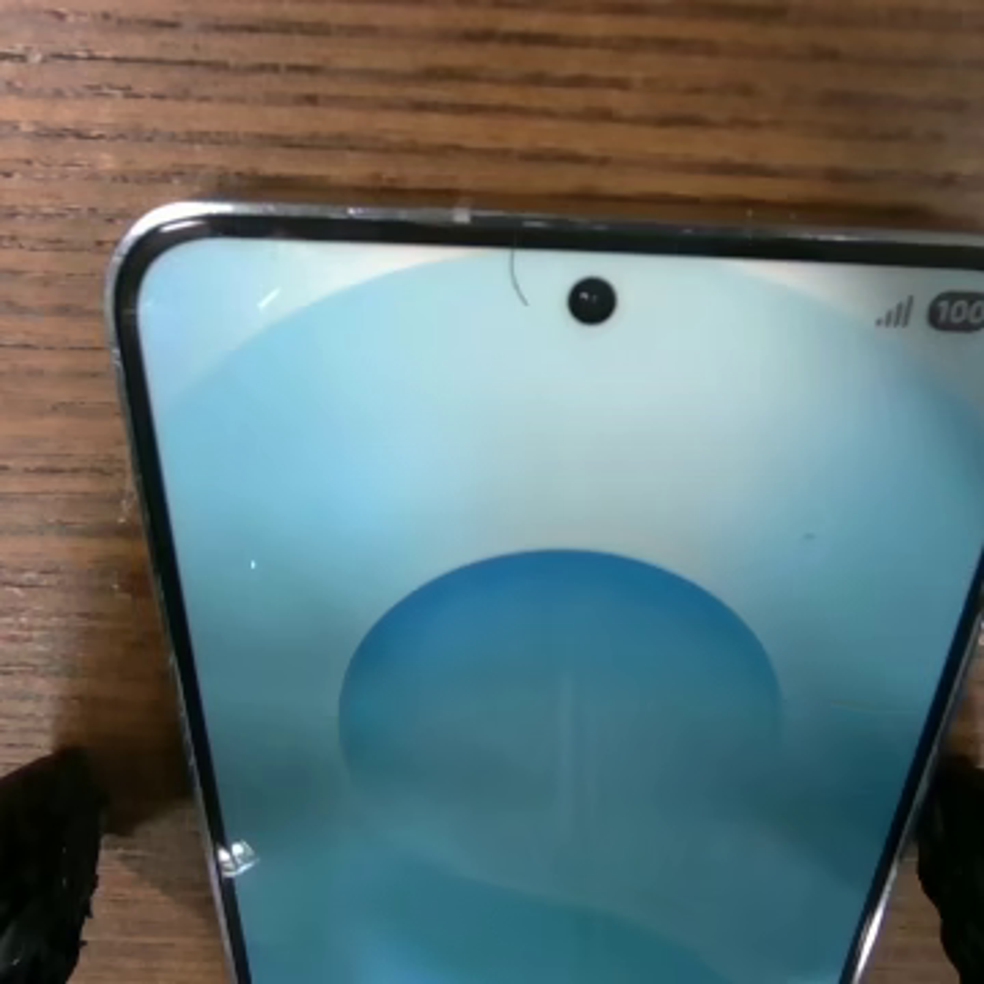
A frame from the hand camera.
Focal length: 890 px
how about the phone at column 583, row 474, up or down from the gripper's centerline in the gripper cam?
Up, as the camera sees it.
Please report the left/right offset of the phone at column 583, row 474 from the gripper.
0.2 inches to the right to line up with the phone at column 583, row 474.
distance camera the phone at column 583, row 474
2.8 inches.
